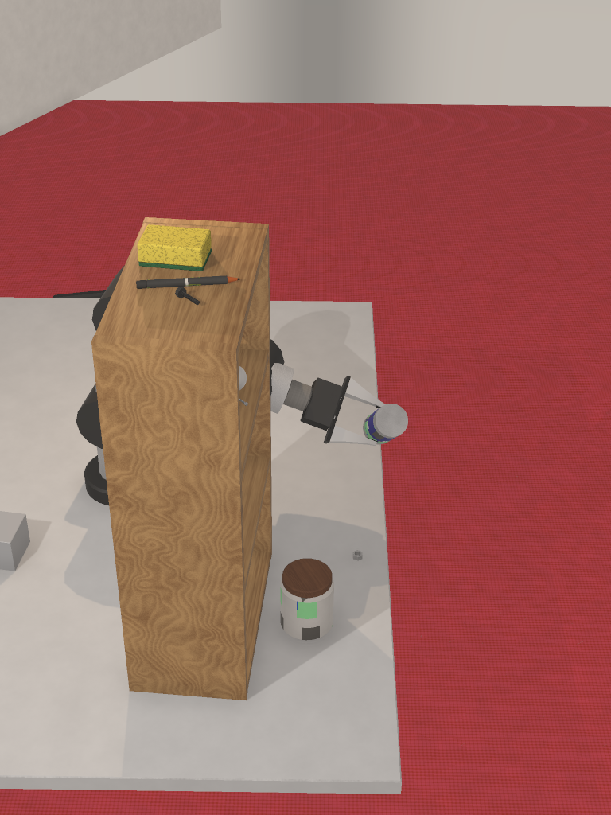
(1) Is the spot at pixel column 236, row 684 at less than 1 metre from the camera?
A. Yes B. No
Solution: B
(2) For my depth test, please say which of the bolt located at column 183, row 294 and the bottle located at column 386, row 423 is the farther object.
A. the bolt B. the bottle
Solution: B
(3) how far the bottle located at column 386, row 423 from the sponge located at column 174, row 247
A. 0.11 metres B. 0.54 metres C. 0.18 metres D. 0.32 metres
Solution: B
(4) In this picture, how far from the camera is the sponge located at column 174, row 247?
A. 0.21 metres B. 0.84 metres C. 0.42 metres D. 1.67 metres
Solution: D
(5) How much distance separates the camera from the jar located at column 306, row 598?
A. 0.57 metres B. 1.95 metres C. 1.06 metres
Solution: B
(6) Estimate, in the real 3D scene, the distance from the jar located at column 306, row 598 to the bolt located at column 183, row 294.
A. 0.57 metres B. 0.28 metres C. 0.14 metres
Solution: A
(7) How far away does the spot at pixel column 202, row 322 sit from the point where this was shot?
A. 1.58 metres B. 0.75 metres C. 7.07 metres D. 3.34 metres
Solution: A
